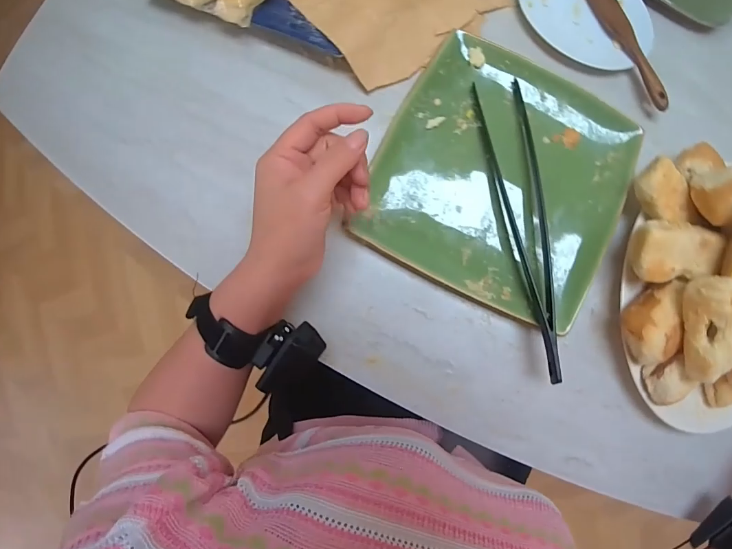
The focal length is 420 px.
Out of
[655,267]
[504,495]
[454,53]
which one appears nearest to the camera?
[504,495]

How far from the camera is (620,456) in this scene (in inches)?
14.20

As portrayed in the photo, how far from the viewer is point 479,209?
0.38 m

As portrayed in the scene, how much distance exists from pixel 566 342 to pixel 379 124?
0.28m

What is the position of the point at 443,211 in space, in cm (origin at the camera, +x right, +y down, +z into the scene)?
(7.1, -5.7, 37.7)

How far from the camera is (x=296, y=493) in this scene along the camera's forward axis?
0.21 meters

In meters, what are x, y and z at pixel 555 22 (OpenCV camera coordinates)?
(0.207, -0.282, 0.376)

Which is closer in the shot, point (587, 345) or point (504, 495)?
point (504, 495)

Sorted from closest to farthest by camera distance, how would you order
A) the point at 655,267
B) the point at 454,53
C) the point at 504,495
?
1. the point at 504,495
2. the point at 655,267
3. the point at 454,53

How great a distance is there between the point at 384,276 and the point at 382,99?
0.576ft

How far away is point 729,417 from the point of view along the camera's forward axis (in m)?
0.33

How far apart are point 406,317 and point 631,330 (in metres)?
0.20

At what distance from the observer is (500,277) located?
1.198 feet

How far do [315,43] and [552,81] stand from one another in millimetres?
244

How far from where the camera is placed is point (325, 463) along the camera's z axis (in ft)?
0.81

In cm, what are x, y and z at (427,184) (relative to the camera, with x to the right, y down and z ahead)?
(5.6, -8.2, 37.6)

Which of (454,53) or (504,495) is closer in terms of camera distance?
(504,495)

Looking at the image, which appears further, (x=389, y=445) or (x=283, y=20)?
(x=283, y=20)

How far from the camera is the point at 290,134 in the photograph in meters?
0.28

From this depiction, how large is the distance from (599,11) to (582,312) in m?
0.35

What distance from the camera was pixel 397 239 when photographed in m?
0.37

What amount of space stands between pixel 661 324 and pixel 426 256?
22.1 centimetres

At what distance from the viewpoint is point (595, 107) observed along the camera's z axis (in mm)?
355
